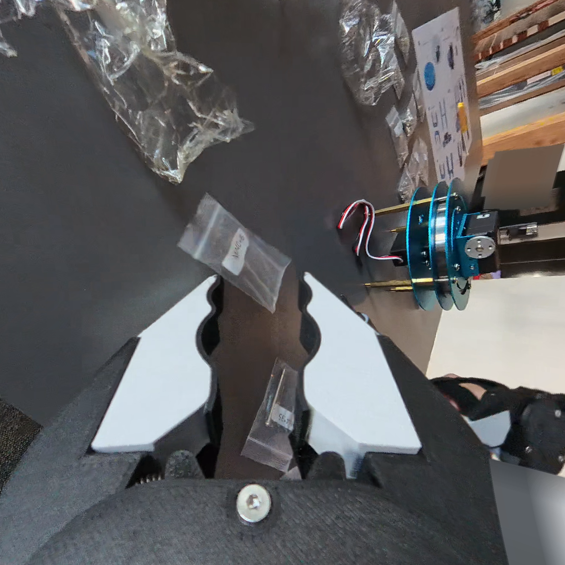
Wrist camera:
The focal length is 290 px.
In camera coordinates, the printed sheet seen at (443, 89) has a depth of 0.55 m.
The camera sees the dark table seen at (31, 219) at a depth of 0.09 m.
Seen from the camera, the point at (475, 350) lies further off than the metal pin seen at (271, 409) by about 2.49 m.
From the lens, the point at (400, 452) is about 0.06 m away.
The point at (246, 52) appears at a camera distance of 0.18 m.
